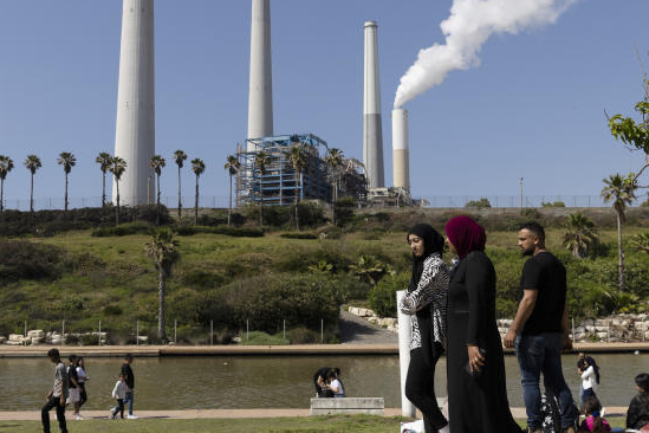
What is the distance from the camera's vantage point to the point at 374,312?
51.0 m

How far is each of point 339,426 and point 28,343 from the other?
119 feet

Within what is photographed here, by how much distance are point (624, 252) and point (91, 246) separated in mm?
47684

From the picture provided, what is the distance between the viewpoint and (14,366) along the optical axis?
1323 inches

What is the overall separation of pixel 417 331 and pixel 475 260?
106 cm

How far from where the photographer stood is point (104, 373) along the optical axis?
30.1 meters

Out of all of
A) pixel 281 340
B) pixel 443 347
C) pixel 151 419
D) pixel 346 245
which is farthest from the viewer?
pixel 346 245

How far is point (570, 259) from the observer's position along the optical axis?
192 feet

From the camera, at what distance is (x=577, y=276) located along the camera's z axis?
177ft

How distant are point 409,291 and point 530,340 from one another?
4.86 ft

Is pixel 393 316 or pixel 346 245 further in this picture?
pixel 346 245

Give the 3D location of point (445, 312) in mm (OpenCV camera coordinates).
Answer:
(1042, 837, 6586)

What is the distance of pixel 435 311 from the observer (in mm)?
6637

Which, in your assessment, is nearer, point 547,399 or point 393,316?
point 547,399

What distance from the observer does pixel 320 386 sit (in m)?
17.3

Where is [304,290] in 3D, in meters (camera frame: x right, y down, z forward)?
(-1.33, 4.72, 47.76)

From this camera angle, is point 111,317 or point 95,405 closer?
point 95,405

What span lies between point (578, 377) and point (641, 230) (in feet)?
187

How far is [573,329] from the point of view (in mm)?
45884

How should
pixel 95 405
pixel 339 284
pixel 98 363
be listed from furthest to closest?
1. pixel 339 284
2. pixel 98 363
3. pixel 95 405

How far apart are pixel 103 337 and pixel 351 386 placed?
2375 cm

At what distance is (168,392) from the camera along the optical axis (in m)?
25.1

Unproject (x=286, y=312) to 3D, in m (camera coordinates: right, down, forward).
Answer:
(-2.45, 6.10, 47.31)
